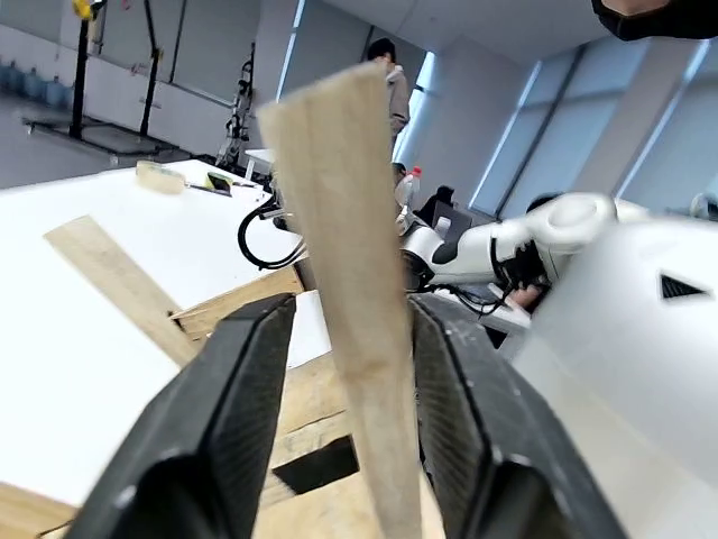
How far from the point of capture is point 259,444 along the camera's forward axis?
6.9 cm

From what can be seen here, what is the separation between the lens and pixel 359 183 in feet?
0.276

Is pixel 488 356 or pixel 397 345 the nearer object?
pixel 488 356

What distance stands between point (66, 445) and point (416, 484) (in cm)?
28.5

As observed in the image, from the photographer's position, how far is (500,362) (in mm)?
64

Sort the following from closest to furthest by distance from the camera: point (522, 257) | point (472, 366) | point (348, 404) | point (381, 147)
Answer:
1. point (472, 366)
2. point (381, 147)
3. point (348, 404)
4. point (522, 257)

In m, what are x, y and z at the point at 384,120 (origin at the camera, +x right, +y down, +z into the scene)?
(0.006, -0.040, 0.082)

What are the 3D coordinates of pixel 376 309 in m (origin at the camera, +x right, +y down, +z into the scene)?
(0.005, 0.006, 0.095)

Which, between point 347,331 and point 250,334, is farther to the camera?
point 347,331

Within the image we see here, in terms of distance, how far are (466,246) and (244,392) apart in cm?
40.0

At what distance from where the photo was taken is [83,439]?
267 mm

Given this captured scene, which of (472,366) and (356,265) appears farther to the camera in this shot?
(356,265)

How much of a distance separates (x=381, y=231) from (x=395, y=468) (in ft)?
0.273

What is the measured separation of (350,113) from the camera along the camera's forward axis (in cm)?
7.9

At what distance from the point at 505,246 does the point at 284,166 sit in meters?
0.360

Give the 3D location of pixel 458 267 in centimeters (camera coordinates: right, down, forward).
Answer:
(12.7, -2.5, 43.3)

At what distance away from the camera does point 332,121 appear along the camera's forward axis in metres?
0.079

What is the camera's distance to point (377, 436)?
4.44 inches

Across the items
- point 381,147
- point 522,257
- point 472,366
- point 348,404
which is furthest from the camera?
point 522,257

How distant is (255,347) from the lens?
7.0cm

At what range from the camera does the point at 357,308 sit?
9.5cm

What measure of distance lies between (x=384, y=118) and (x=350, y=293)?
0.147 ft

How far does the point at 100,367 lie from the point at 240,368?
0.359 m
